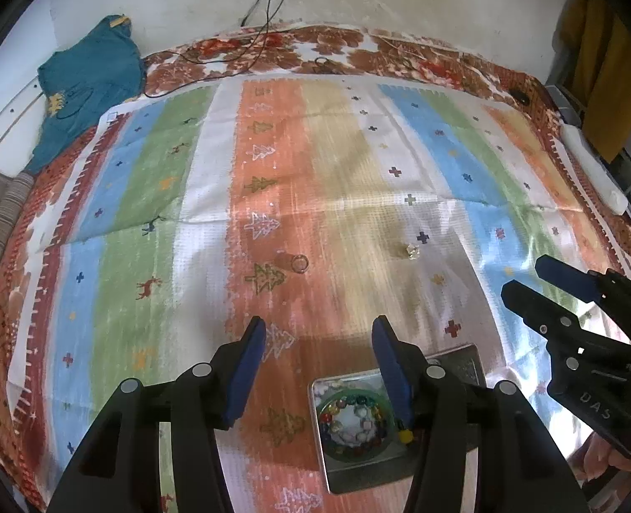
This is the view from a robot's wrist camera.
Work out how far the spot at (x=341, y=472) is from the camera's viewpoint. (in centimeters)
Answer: Approximately 16.8cm.
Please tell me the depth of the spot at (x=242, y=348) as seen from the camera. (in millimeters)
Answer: Approximately 97mm.
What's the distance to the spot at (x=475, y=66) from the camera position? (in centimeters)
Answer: Approximately 61.3cm.
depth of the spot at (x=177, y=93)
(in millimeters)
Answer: Approximately 459mm.
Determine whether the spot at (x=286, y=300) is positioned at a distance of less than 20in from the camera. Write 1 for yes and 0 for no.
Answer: 1
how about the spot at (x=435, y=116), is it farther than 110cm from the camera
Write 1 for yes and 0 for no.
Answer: 0
